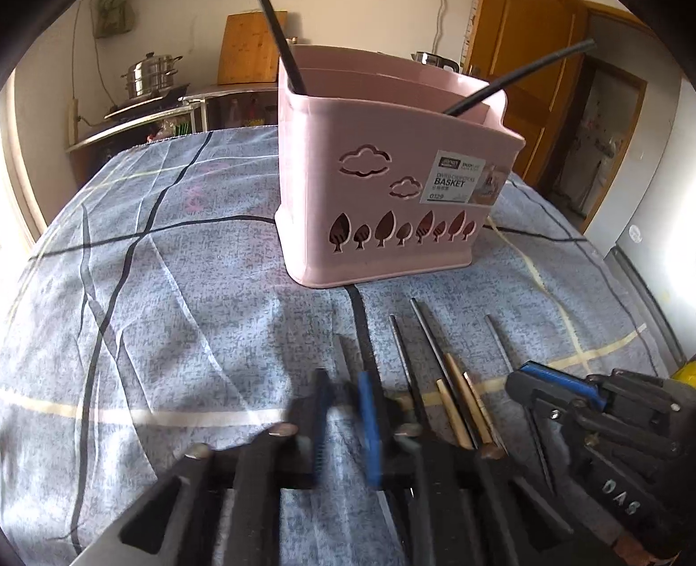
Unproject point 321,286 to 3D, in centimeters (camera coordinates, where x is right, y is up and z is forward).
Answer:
(-1.6, -0.2, 16.8)

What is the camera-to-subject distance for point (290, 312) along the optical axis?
14.6 cm

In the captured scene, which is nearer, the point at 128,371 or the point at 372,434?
the point at 372,434

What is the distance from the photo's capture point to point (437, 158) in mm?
128

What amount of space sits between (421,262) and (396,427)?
12.9cm

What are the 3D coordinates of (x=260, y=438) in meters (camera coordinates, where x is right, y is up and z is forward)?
(-0.026, -0.046, 0.069)

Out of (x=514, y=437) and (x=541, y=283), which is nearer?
(x=514, y=437)

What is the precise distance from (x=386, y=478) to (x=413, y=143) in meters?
0.136

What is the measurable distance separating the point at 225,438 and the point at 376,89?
194 millimetres

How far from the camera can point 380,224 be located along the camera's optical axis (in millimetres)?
155

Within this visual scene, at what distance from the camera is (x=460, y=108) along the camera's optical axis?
11.1 cm

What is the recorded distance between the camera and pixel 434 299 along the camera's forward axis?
17.0cm

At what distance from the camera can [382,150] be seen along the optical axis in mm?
118

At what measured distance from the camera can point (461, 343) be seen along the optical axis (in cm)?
14.9

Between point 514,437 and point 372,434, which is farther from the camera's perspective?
point 514,437

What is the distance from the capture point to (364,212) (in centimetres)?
14.6

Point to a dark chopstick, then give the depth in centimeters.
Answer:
[401,346], 14.0 centimeters

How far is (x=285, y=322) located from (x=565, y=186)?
148.90 inches
